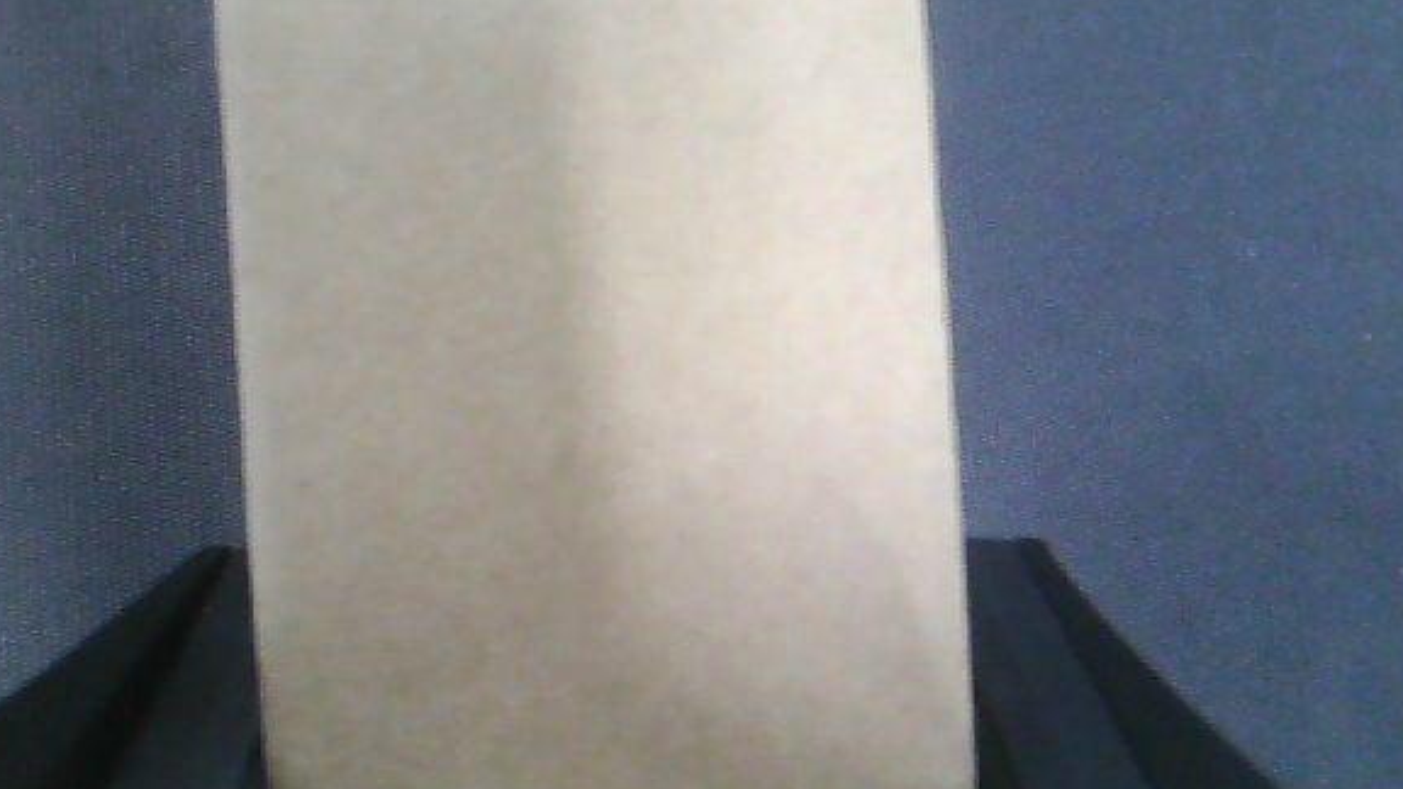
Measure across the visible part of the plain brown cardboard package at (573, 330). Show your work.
Physical size ≈ 4.8 cm
Edge pixels: (242, 353), (942, 306)
Size in the image = √((942 - 242)² + (353 - 306)²) = 702 px
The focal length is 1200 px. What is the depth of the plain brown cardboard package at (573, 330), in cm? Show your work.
Distance from the camera = focal length × physical size / size in the image = 1200 × 4.8 / 702 = 8.2 cm
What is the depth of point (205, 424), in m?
0.310
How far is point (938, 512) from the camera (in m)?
0.081
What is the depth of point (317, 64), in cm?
8.2
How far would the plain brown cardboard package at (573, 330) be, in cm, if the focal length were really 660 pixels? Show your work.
Distance from the camera = focal length × physical size / size in the image = 660 × 4.8 / 702 = 4.5 cm
